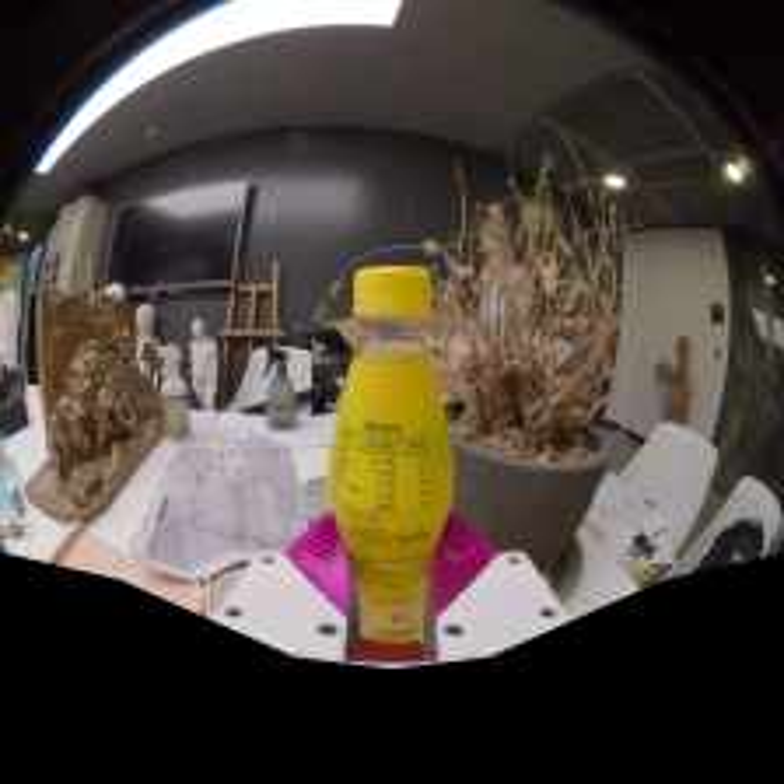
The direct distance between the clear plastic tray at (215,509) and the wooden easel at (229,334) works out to 2003 millimeters.
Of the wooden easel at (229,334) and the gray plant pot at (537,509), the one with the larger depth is the wooden easel.
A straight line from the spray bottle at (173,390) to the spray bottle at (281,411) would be 285 millimeters long.
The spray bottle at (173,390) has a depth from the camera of 550 millimeters.
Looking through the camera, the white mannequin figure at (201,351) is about 1856 millimeters away.
